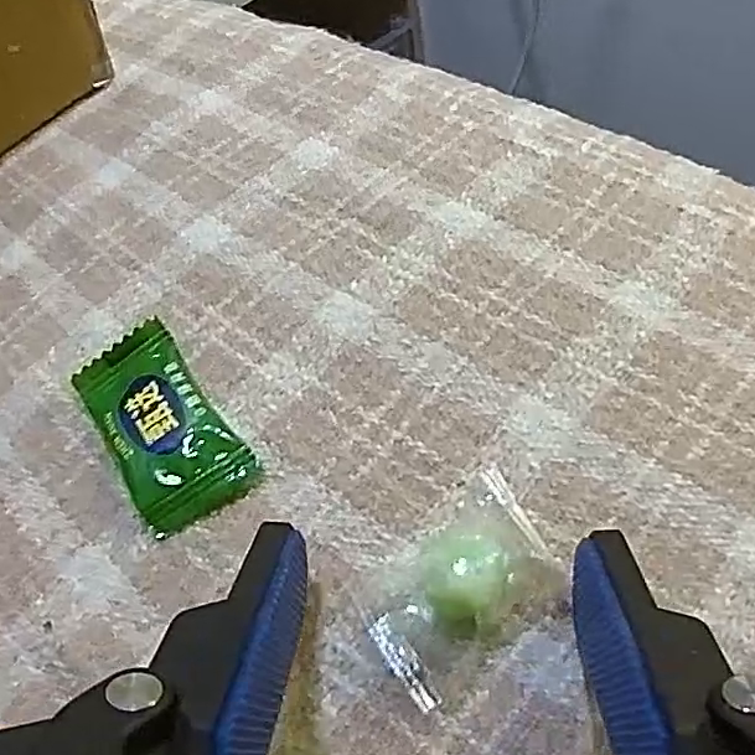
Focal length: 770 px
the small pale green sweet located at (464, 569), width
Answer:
approximately 1.5 cm
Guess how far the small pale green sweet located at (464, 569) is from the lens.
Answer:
approximately 12.6 cm
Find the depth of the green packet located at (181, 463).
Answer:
approximately 14.1 cm
